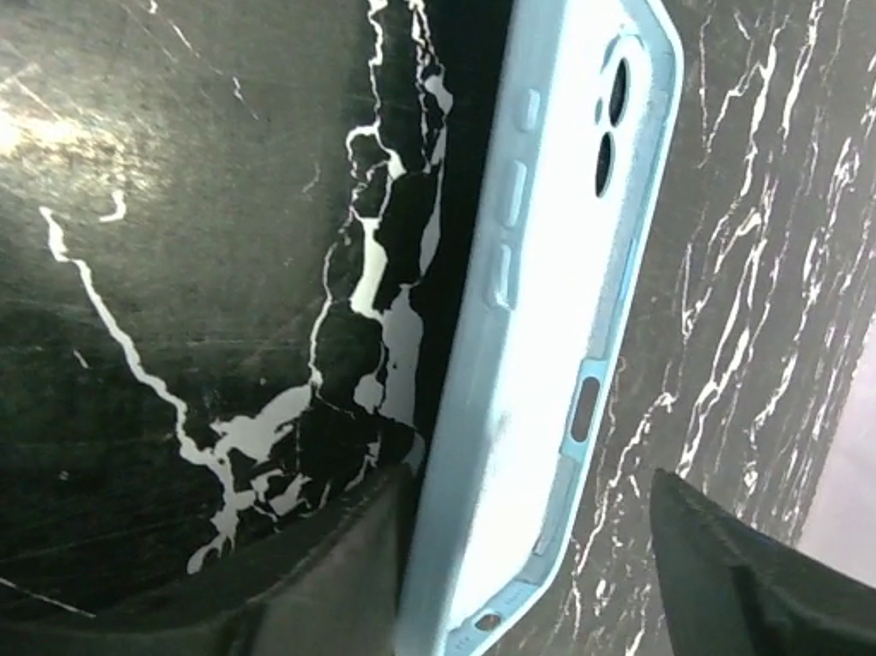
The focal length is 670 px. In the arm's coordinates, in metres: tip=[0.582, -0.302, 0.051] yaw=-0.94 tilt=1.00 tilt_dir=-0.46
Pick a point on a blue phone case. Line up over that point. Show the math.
Blue phone case: pixel (592, 69)
Going straight down, the gripper lands at: (498, 470)
Offset right in the image ≈ 0.031 m
Offset up in the image ≈ 0.083 m
Image right, in the arm's axes = (cos(yaw), sin(yaw)) = (cos(-0.94), sin(-0.94)) = (0.590, -0.808)
Image up, in the arm's axes = (-sin(yaw), cos(yaw)) = (0.808, 0.590)
Move = offset right · image right + offset up · image up = 0.031 · (0.590, -0.808) + 0.083 · (0.808, 0.590) = (0.085, 0.024) m
Goal = tip + move = (0.582, -0.302) + (0.085, 0.024) = (0.667, -0.278) m
Length of the move = √(0.085² + 0.024²) = 0.088 m
Lined up already (within 0.02 m)? 0.088 ≥ 0.02, so no
